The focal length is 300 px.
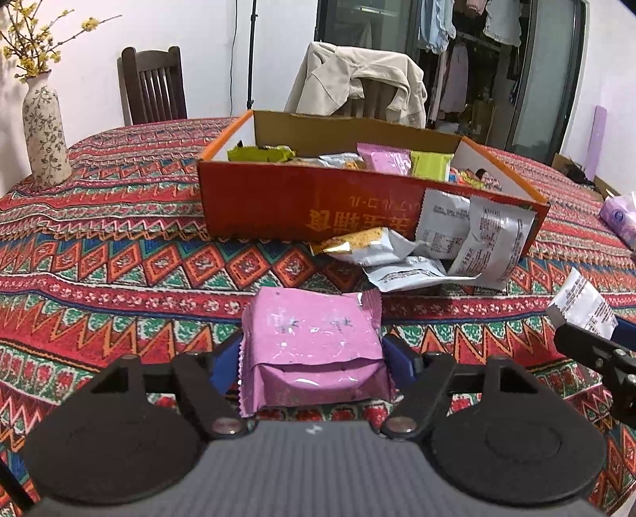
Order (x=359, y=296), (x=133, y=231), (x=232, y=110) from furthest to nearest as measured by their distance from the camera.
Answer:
1. (x=232, y=110)
2. (x=133, y=231)
3. (x=359, y=296)

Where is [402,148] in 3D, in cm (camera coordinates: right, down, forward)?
(12.5, -16.4, 41.0)

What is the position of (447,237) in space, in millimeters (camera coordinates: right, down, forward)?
(107, -18, 231)

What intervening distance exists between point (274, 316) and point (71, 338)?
14.3cm

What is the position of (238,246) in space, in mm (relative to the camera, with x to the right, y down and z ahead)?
(-66, -10, 240)

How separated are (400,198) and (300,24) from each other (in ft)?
5.992

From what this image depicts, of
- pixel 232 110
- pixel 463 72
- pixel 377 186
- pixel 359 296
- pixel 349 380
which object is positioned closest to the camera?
pixel 349 380

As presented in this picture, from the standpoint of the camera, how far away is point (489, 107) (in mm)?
3084

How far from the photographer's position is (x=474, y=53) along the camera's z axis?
2.603m

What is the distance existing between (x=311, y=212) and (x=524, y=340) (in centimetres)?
19.4

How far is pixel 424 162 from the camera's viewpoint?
0.308m

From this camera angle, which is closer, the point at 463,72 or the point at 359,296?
the point at 359,296

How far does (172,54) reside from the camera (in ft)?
2.719

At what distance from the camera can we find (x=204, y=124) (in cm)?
57.7

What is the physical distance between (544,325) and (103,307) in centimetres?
34.3

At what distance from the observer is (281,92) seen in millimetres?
1636

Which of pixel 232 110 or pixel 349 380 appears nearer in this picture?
pixel 349 380

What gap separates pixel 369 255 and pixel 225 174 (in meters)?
0.119

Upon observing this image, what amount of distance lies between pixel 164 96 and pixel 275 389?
1.097m

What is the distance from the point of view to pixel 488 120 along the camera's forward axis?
124.08 inches

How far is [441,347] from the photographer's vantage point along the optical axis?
175mm

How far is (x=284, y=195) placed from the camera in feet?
0.725

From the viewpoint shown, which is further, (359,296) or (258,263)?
(258,263)
